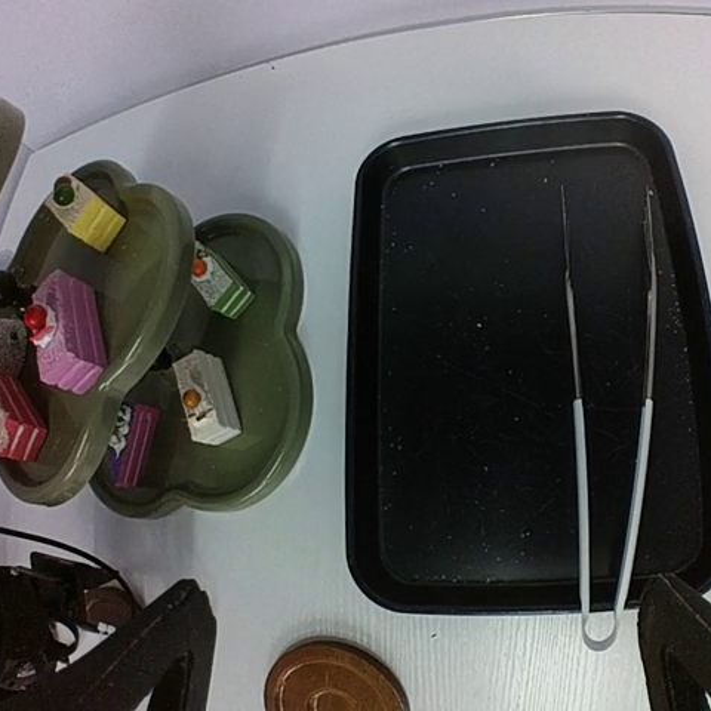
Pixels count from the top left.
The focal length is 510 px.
### Where does the olive-green three-tier stand at 248,372 sit, left or right, with respect to the gripper?
Options: right | left
left

### Operator check: the black rectangular tray at 470,372 left or right of TCP?
Options: left | right
right

### Would a 0.51 metres advance of the TCP along its approach vector fall short of the olive-green three-tier stand at 248,372?
Options: Yes | No
No

### I want to know how far the black rectangular tray at 470,372 is from the camera.
Options: 0.34 metres | 0.54 metres
0.34 metres

